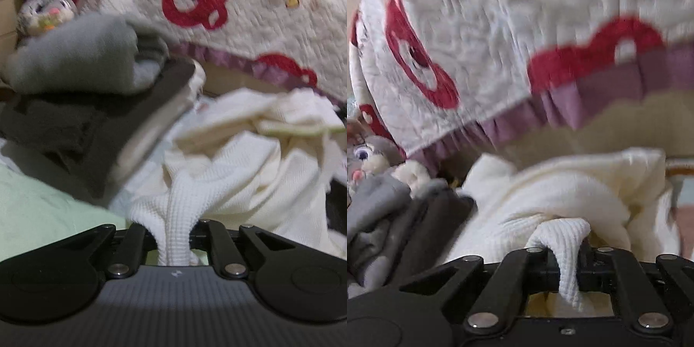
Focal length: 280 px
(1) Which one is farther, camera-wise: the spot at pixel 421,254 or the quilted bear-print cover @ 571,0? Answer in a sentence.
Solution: Comparing how far the spot at pixel 421,254 and the quilted bear-print cover @ 571,0 are from the camera, the farther is the spot at pixel 421,254.
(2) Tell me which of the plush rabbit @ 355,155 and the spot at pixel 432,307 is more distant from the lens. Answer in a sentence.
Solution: Comparing how far the plush rabbit @ 355,155 and the spot at pixel 432,307 are from the camera, the farther is the plush rabbit @ 355,155.
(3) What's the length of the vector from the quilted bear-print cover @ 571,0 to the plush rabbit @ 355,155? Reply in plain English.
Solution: Straight-line distance, the quilted bear-print cover @ 571,0 to the plush rabbit @ 355,155: 71.2 cm.
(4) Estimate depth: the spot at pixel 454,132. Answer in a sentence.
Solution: By my estimate, the spot at pixel 454,132 is 60.4 cm from the camera.
